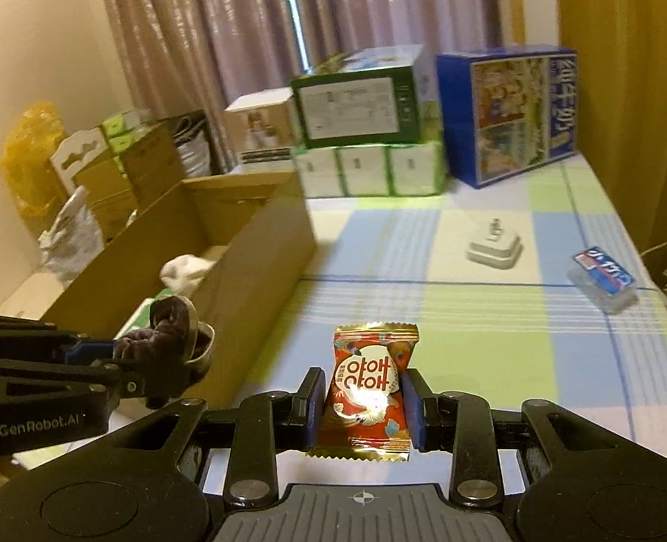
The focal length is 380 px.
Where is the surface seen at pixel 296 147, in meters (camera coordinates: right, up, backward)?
(-0.071, 0.228, -0.695)

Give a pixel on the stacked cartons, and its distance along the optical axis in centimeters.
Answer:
(359, 104), 57.7 centimeters

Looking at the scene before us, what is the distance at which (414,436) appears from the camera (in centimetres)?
10.1

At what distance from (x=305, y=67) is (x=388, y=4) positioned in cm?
45.3

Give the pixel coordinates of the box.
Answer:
[260,262]

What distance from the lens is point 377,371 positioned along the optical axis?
0.140m

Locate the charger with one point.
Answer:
(494,244)

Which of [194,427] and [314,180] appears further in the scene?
[314,180]

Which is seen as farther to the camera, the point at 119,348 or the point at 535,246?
the point at 535,246

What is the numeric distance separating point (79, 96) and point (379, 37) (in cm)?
152.0

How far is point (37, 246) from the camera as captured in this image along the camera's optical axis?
145.2 centimetres

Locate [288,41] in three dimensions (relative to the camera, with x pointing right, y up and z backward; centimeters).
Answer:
(-20.7, 98.5, -145.5)

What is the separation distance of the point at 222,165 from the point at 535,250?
168.5 centimetres

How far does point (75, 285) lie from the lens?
40.5 centimetres

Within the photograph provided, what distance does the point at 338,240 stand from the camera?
593 millimetres

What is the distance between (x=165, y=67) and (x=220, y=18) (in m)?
0.444

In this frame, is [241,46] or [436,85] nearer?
[436,85]

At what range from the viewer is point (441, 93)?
597mm

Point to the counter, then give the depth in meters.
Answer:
[468,310], 0.427 meters

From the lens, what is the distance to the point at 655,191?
690mm

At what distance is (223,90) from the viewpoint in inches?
65.29
